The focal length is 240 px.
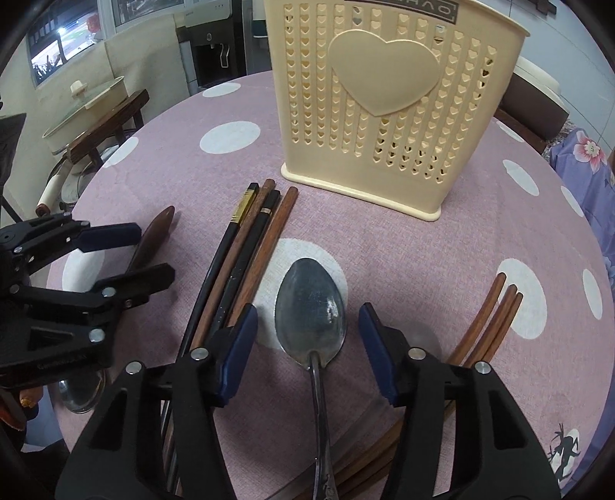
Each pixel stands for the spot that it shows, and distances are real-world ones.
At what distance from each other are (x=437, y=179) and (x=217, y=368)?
161 millimetres

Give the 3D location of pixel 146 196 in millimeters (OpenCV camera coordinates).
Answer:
(-153, -49, 182)

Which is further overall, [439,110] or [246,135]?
[246,135]

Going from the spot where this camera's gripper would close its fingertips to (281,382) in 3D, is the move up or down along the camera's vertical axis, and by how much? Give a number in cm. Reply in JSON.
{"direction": "down", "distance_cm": 3.2}

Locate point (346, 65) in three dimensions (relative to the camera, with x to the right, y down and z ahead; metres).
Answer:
(0.020, -0.095, 0.095)

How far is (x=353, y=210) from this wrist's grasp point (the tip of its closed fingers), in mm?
81

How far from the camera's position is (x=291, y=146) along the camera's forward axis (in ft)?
0.53

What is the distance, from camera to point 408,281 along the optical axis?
0.14 meters

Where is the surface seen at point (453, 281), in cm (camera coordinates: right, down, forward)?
(9.8, 2.2, 13.6)

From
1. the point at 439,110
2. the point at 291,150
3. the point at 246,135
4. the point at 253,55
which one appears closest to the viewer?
the point at 439,110

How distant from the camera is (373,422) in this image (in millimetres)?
93

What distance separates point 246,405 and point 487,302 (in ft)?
0.53

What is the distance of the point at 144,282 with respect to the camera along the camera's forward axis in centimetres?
10.6

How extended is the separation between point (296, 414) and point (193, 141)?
0.28m

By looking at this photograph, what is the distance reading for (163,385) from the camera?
6.0 centimetres

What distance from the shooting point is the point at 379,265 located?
0.14 m

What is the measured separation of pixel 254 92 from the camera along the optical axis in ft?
1.00

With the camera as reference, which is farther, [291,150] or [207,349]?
[291,150]

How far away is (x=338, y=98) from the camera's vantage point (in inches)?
4.60

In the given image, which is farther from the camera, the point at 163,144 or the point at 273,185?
the point at 163,144

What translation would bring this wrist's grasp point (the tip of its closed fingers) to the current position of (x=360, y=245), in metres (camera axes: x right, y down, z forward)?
(0.033, -0.038, 0.022)

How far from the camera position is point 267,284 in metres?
0.14

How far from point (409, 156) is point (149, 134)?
0.33m

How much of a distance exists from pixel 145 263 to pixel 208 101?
0.29m

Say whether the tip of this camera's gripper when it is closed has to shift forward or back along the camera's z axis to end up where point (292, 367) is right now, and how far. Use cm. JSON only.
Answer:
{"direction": "back", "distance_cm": 1.8}

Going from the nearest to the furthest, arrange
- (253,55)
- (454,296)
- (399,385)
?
1. (399,385)
2. (454,296)
3. (253,55)

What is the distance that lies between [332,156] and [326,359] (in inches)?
5.02
